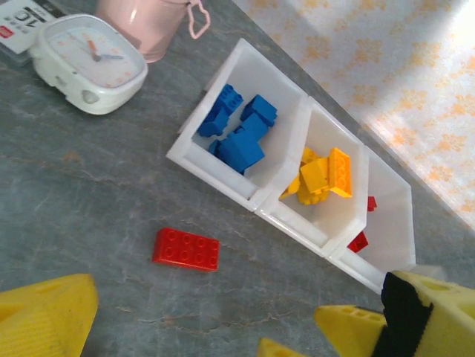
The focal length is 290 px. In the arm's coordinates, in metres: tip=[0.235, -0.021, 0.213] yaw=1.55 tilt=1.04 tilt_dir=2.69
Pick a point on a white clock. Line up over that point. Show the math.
White clock: at (90, 62)
Going straight down, the gripper lands at: (100, 307)
Error right in the picture ≈ -0.059 m
Error up in the picture ≈ 0.220 m
Picture right, in the arm's axes = (cos(yaw), sin(yaw)) = (cos(1.55), sin(1.55)) = (0.021, 1.000)
Picture up, in the arm's axes = (-sin(yaw), cos(yaw)) = (-1.000, 0.021)
Move = error right × picture right + error up × picture up = -0.059 × (0.021, 1.000) + 0.220 × (-1.000, 0.021) = (-0.221, -0.054) m
Target = tip + move = (0.235, -0.021) + (-0.221, -0.054) = (0.014, -0.075) m
Distance to move = √((-0.221)² + (-0.054)²) = 0.228 m
Lined up to begin with (within 0.02 m)? 0.228 ≥ 0.02, so no
